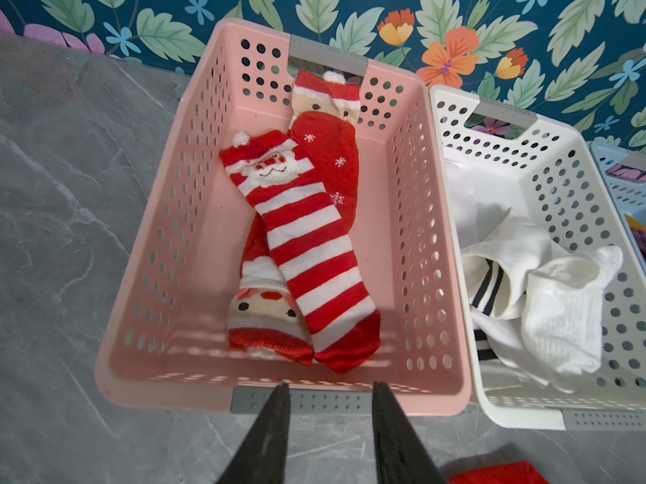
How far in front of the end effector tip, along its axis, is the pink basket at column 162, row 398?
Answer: Approx. 2.3 centimetres.
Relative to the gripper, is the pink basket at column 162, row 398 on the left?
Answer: Yes
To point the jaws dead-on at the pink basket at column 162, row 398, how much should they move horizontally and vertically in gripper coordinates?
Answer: 8.4 centimetres to the left, 3.4 centimetres down.
